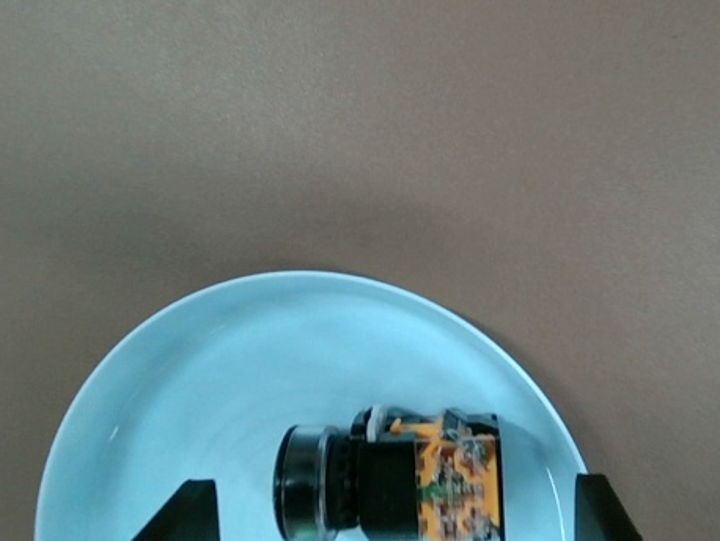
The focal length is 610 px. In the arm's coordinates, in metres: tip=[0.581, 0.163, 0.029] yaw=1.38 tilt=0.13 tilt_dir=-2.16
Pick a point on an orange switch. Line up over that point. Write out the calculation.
Orange switch: at (455, 483)
Spot straight below the gripper: (408, 470)
Offset right in the image ≈ 0.013 m
Offset up in the image ≈ -0.004 m
Image right, in the arm's axes = (cos(yaw), sin(yaw)) = (cos(1.38), sin(1.38)) = (0.190, 0.982)
Image up, in the arm's axes = (-sin(yaw), cos(yaw)) = (-0.982, 0.190)
Move = offset right × image right + offset up × image up = 0.013 × (0.190, 0.982) + (-0.004) × (-0.982, 0.190) = (0.006, 0.012) m
Goal = tip + move = (0.581, 0.163) + (0.006, 0.012) = (0.587, 0.175) m
Distance to move = √(0.006² + 0.012²) = 0.013 m
Lined up already (within 0.02 m)? 0.013 < 0.02, so yes
